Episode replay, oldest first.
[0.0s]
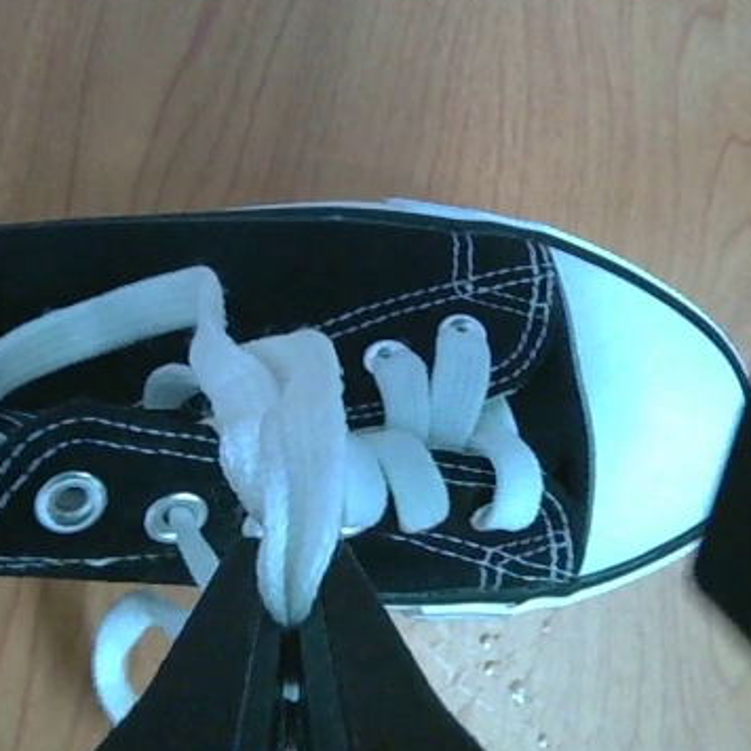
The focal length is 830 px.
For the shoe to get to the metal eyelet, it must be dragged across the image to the left.
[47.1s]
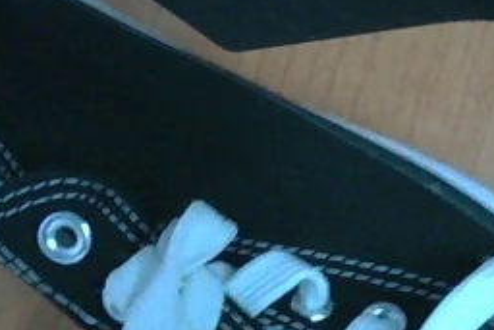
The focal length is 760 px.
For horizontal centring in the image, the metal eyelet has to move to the right.
